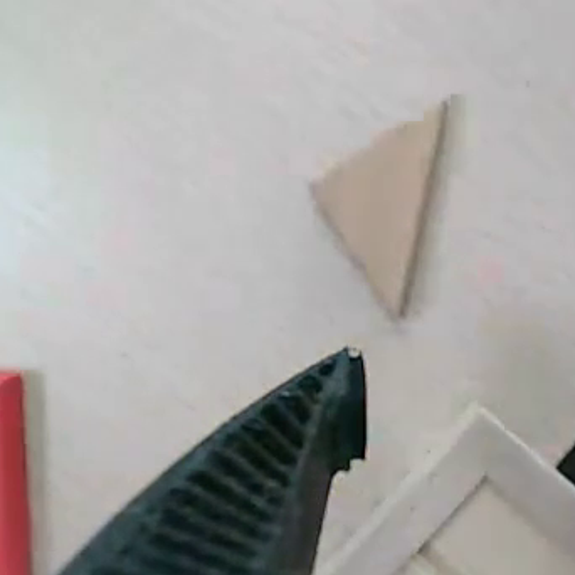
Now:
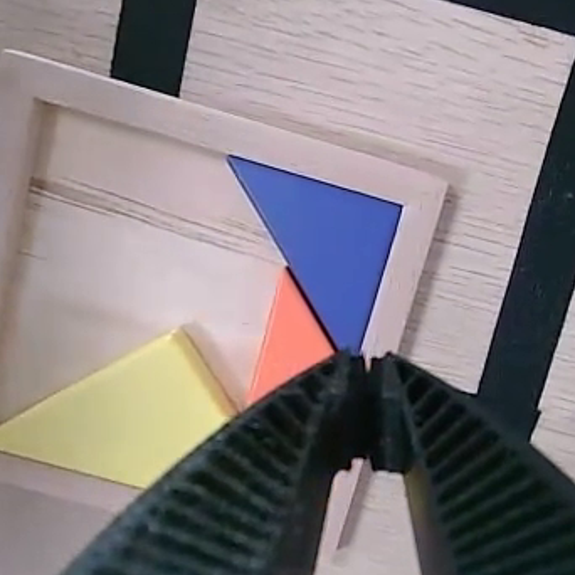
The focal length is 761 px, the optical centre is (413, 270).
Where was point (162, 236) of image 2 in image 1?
out of view
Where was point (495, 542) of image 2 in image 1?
on the gripper
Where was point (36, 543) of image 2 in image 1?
out of view
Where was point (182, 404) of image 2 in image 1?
out of view
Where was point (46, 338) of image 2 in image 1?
out of view
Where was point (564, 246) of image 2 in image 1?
out of view
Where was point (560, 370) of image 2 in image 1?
out of view
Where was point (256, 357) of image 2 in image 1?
out of view
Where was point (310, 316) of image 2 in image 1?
out of view
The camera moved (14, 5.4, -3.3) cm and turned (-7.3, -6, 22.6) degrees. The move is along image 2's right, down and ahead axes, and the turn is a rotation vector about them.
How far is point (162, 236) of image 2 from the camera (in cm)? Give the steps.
In image 1: out of view, so can't triangulate
Depth by eye ~ 21.4 cm
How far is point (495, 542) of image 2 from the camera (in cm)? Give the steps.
In image 1: it moves with the camera, so can't triangulate
Depth by eye ~ 9.0 cm
